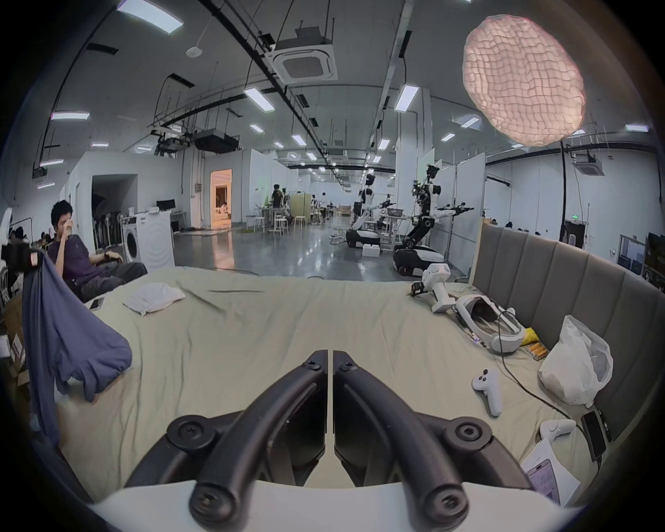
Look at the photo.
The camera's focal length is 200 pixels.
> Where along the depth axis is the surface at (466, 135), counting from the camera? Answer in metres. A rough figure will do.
~5.17 metres
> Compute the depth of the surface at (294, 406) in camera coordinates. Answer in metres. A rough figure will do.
~0.06 metres
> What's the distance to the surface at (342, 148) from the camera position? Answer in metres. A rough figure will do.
~6.93 metres
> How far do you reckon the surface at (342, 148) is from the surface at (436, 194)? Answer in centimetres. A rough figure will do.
~622 centimetres
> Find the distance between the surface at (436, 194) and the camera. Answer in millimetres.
~2096 millimetres
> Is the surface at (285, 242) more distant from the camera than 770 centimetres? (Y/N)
N
